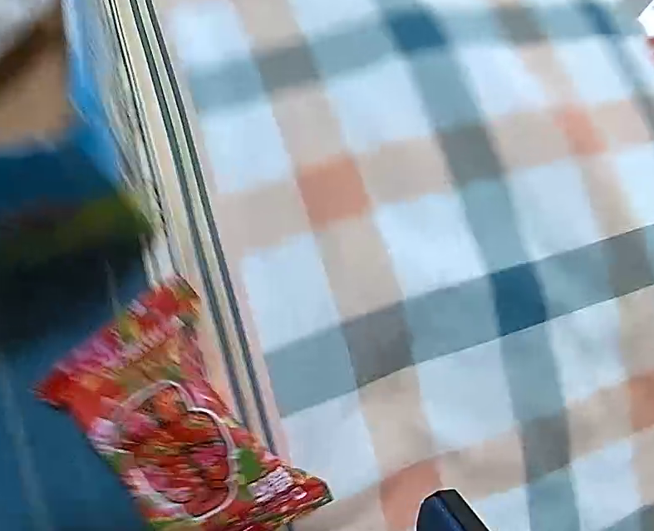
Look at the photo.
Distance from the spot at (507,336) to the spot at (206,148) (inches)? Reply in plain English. Straight-line distance, the spot at (206,148) to the spot at (507,336): 7.8 inches.
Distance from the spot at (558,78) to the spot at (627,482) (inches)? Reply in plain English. Straight-line distance, the spot at (627,482) to the spot at (558,78): 10.4 inches.
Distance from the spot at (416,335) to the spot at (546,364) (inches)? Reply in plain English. Straight-line distance, the spot at (546,364) to the spot at (416,335): 3.3 inches.
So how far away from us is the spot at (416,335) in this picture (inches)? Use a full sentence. The camera is separated from the spot at (416,335) by 10.8 inches.
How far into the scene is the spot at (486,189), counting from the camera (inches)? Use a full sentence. The spot at (486,189) has a depth from the camera of 11.6 inches.
